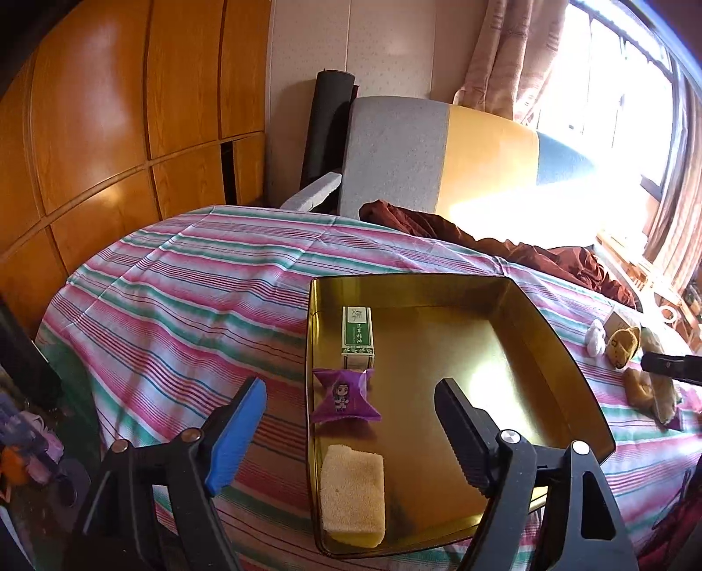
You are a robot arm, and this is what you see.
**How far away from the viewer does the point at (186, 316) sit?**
About 0.322 metres.

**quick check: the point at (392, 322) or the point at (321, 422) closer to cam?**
It's the point at (321, 422).

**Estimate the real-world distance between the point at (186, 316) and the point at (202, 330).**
Somewhere around 0.046 metres.

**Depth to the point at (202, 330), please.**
Maybe 0.304 metres.

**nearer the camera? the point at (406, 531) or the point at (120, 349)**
The point at (406, 531) is nearer.

